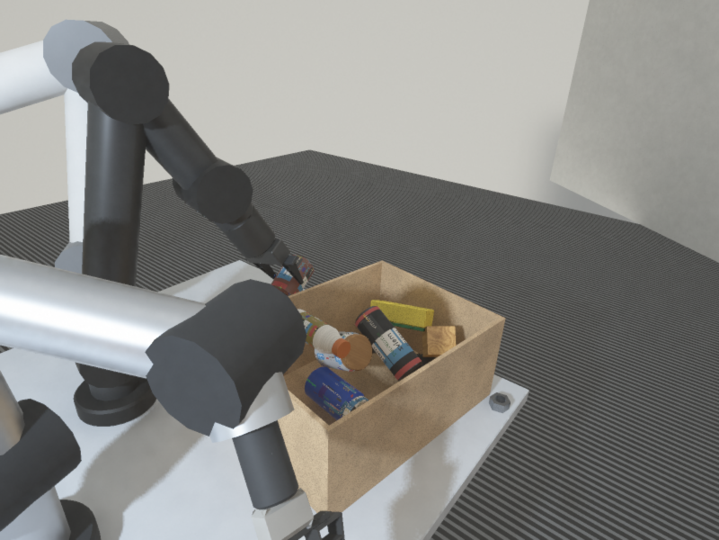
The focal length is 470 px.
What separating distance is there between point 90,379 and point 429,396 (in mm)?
527

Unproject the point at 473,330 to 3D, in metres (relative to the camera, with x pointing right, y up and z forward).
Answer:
(0.210, -0.112, 0.874)

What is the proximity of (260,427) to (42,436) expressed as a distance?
11.06 inches

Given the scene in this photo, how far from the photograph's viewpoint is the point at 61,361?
3.070 feet

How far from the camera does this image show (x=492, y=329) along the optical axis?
80.2 centimetres

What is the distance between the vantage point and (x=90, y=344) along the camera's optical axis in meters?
0.404

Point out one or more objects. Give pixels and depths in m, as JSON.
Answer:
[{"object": "can", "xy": [387, 343], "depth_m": 0.808}, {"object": "bottle", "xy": [323, 337], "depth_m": 0.775}, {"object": "block", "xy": [438, 340], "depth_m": 0.839}, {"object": "jar", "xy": [352, 358], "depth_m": 0.800}]

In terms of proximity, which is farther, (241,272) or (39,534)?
(241,272)

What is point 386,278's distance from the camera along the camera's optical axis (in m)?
1.011

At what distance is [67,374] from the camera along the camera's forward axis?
2.955 ft

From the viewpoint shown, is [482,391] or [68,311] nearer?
[68,311]

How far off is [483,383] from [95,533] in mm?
625

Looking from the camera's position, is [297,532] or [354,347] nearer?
[297,532]

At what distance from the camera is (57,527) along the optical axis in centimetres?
55.2

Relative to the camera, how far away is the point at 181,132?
0.713 m

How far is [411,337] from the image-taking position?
1.004 meters

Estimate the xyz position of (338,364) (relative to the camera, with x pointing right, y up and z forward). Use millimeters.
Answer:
(-36, -163, 811)

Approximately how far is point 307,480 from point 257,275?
730 mm
